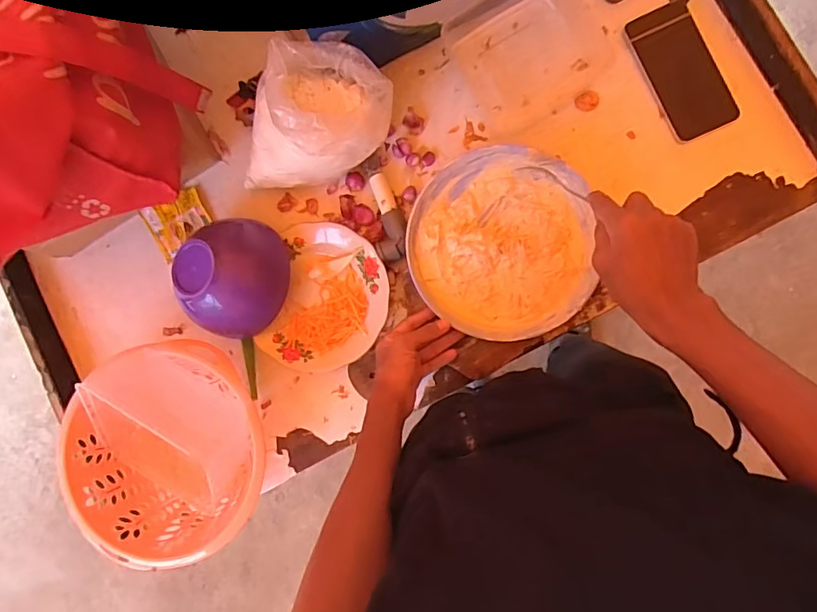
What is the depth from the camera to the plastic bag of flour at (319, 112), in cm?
58.6
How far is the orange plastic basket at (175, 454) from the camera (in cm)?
60.5
